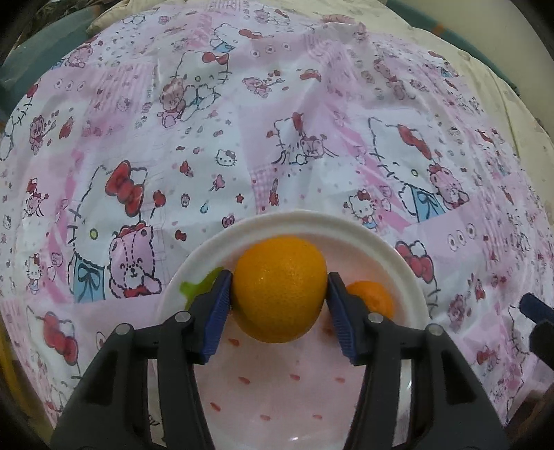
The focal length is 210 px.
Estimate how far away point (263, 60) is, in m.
0.228
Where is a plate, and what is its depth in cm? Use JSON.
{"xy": [289, 396], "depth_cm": 11.8}
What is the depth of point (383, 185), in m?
0.188
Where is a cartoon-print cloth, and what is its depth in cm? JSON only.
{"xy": [189, 120], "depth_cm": 18.8}
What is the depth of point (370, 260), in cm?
15.2
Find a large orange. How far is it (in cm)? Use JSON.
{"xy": [279, 277], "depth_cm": 9.9}
